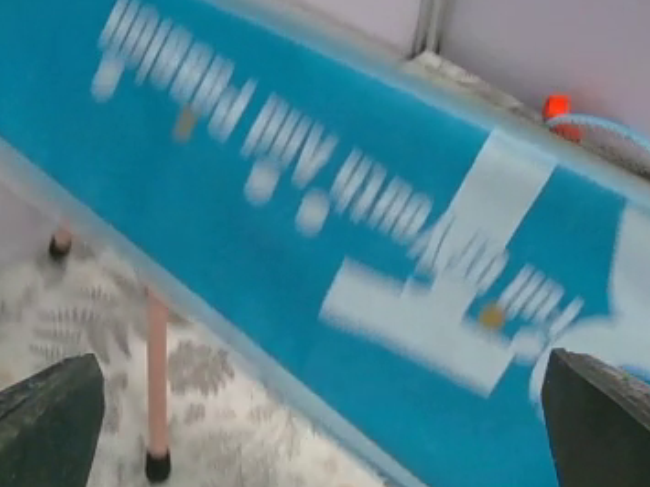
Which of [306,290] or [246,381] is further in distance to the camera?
[246,381]

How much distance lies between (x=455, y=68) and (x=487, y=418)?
80.2cm

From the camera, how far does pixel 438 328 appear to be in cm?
31.5

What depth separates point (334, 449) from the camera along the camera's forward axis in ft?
2.060

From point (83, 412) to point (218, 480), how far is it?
48.8 cm

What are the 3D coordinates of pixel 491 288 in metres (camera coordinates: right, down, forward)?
(0.066, 0.018, 0.311)

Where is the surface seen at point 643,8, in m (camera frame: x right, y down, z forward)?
(0.345, -0.254, 0.852)

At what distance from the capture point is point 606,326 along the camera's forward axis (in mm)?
308

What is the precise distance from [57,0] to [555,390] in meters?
0.292

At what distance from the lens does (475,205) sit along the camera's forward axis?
0.309 meters

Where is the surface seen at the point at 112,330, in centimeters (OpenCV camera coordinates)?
(-18.9, 7.8, 70.0)

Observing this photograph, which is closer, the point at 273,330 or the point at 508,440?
the point at 508,440

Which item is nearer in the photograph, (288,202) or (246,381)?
(288,202)

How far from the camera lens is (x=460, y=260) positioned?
1.024 feet

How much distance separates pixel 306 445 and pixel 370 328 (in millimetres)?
334

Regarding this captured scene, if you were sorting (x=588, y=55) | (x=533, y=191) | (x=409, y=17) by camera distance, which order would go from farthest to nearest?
(x=409, y=17), (x=588, y=55), (x=533, y=191)

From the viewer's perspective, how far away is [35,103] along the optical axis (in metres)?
0.354

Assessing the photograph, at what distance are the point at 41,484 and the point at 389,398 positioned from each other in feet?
0.708

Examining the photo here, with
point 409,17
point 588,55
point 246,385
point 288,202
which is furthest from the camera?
point 409,17

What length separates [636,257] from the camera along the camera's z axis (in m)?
0.304

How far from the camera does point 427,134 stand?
1.017 ft

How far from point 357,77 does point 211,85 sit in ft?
0.204

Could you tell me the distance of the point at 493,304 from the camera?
0.311 m
